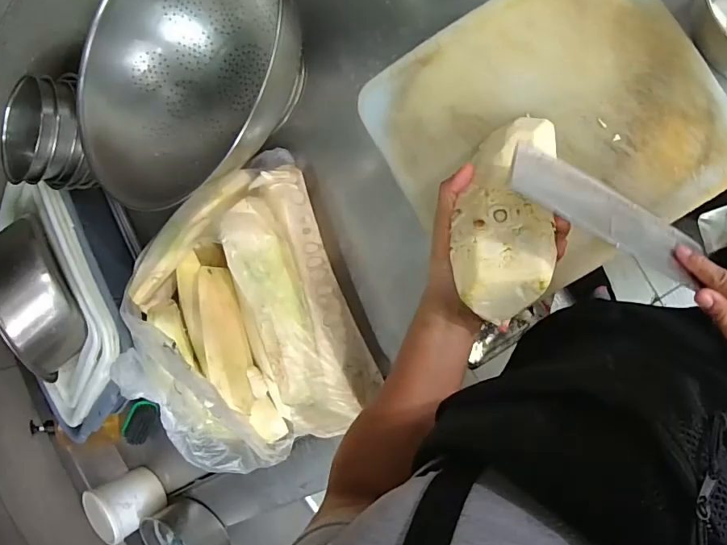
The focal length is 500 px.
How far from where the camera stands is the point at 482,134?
55.8cm

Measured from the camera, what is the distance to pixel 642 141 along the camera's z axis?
476mm

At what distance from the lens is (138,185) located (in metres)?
0.636

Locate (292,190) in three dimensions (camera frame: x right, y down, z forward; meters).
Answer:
(-0.094, -0.102, 0.629)

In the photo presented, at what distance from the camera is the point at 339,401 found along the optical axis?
0.597m

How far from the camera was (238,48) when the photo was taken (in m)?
0.680

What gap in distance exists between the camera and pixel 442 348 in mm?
443

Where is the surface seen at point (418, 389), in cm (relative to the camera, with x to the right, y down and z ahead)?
(4.6, 10.5, 43.6)

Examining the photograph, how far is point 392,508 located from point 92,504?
0.805 meters

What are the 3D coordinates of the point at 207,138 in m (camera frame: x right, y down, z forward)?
(-0.242, -0.191, 0.704)

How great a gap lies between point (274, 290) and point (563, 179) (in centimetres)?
34.7

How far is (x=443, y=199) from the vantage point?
449 mm

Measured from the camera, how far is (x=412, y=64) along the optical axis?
0.574 meters

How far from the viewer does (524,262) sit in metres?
0.391
